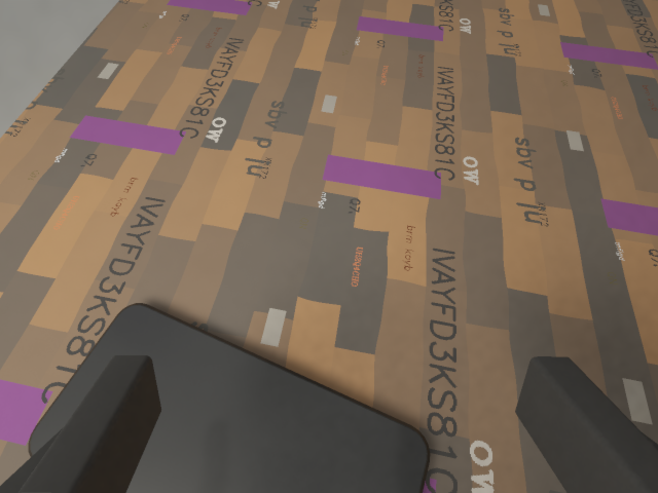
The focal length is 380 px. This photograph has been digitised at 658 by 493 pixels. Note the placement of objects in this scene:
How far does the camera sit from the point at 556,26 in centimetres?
34.5

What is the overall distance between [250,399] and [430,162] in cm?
17.9

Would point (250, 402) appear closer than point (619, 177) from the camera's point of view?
Yes

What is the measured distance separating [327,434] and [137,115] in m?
0.23

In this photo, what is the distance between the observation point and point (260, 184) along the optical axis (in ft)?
0.75

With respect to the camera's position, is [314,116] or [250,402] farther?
[314,116]

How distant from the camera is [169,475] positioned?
14.2 cm

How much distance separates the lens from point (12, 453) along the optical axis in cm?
14.7

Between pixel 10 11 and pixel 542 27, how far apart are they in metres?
2.56

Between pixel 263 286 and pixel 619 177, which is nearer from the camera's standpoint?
pixel 263 286

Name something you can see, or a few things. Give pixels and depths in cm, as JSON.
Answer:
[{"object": "phone", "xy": [244, 419], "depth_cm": 15.5}]

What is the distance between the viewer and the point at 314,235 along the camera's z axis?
0.21m

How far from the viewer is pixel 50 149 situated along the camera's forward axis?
23.1cm

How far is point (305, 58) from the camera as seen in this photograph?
0.30m

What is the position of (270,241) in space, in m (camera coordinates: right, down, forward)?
(-0.033, -0.002, 0.209)

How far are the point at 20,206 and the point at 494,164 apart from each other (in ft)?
0.95

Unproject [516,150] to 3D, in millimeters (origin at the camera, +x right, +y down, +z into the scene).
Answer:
(123, -63, 262)

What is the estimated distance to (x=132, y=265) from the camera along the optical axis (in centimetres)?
19.5
